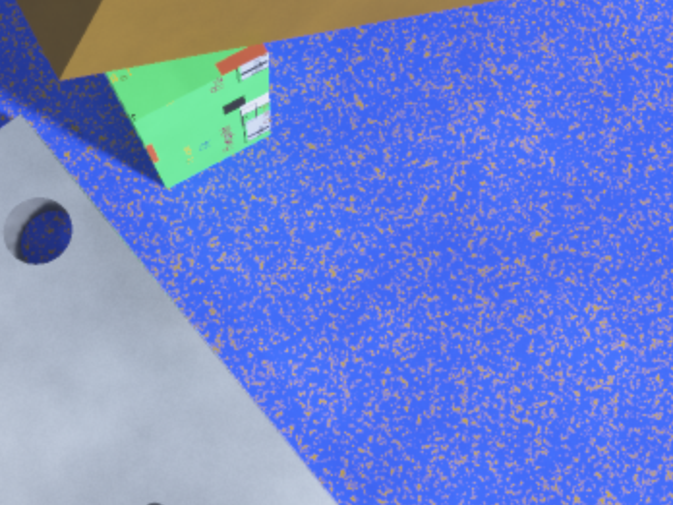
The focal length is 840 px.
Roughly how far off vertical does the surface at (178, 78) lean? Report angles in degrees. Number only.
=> 90
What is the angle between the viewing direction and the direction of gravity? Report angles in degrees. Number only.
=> 11
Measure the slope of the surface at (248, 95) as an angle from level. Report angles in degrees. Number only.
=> 90
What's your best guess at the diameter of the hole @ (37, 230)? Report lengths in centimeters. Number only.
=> 2.6
